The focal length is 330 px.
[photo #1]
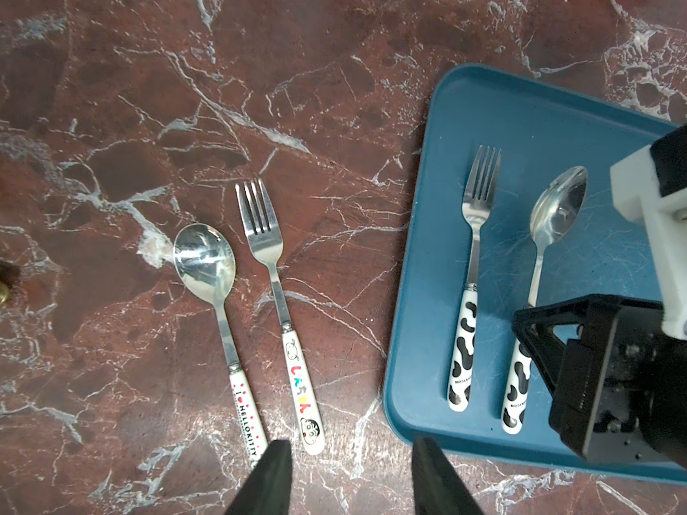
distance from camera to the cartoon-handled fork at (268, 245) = 23.7 centimeters
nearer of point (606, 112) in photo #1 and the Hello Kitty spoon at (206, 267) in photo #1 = the Hello Kitty spoon at (206, 267) in photo #1
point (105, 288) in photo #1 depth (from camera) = 22.4 centimeters
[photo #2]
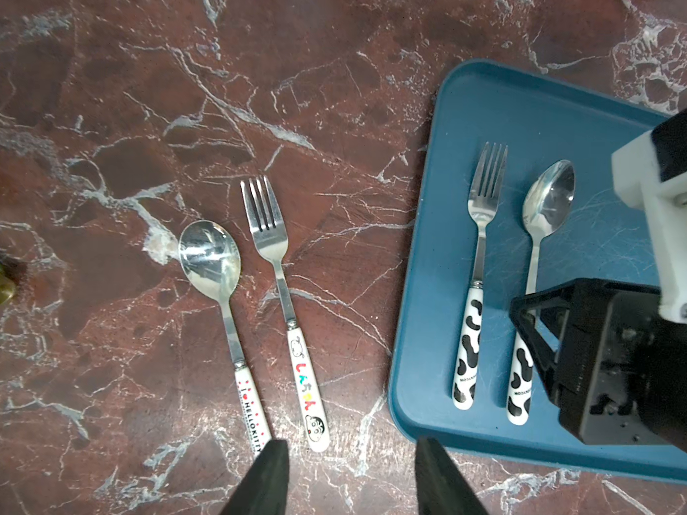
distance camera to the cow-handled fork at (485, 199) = 24.9 centimeters
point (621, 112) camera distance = 26.8 centimeters
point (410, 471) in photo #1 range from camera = 24.5 centimeters
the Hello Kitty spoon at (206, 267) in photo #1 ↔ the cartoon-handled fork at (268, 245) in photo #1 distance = 4.3 centimeters
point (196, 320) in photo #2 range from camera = 23.0 centimeters
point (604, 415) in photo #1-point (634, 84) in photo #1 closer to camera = point (604, 415) in photo #1
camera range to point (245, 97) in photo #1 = 24.1 centimeters
